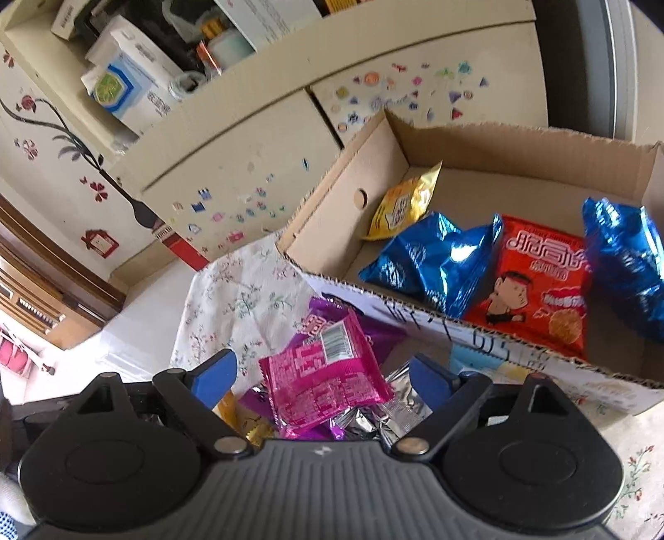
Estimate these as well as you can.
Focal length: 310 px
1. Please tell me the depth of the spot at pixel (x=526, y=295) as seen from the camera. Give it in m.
Depth: 0.161 metres.
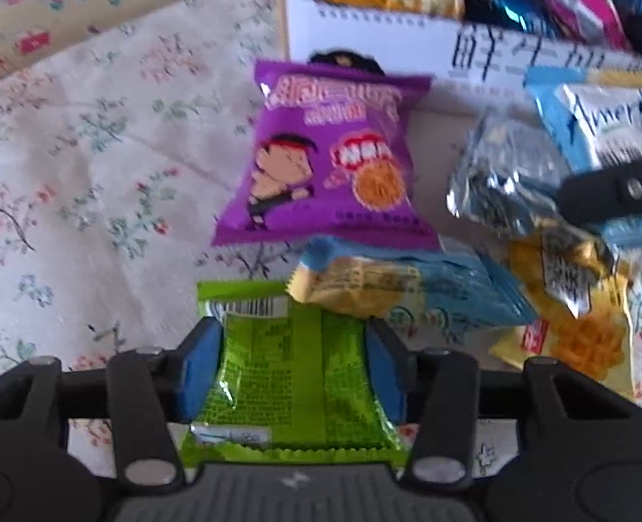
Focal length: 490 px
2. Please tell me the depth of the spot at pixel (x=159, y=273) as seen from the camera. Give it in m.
Depth: 0.214 metres.
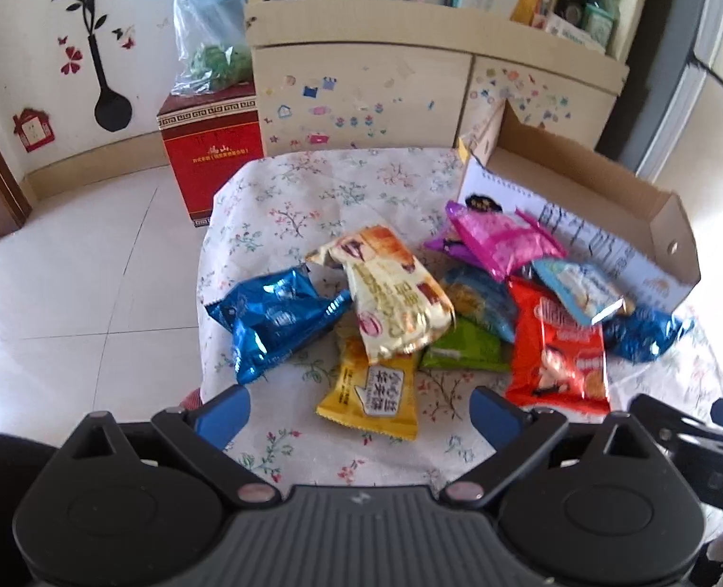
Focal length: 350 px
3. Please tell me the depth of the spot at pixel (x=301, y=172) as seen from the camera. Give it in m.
Depth: 0.404 metres.
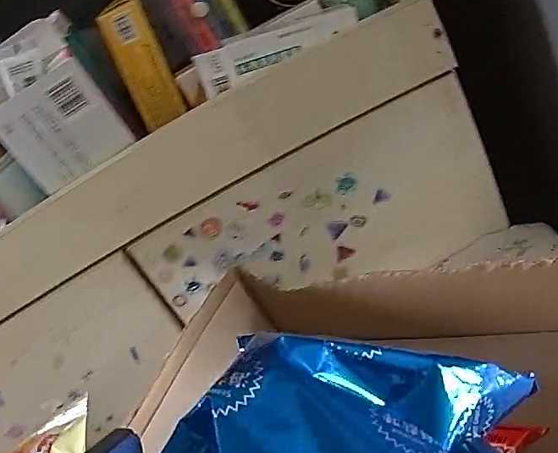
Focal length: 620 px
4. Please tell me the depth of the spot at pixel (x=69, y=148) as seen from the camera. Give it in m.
Depth: 0.413 metres.
